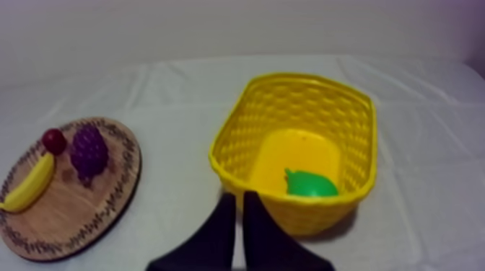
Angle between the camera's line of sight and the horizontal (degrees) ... 44°
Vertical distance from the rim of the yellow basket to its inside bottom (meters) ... 0.106 m
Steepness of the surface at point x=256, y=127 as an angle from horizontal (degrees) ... 76°
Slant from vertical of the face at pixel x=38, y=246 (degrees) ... 80°
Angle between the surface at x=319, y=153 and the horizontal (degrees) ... 1°
